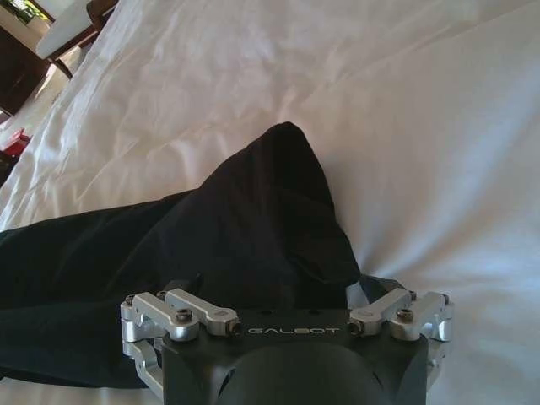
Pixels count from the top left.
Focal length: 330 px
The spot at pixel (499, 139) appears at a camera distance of 19.9 centimeters.
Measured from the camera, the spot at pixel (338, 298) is 19.7 centimeters away.
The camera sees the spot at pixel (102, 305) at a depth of 27.5 centimeters.
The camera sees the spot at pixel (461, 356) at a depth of 16.5 centimeters.
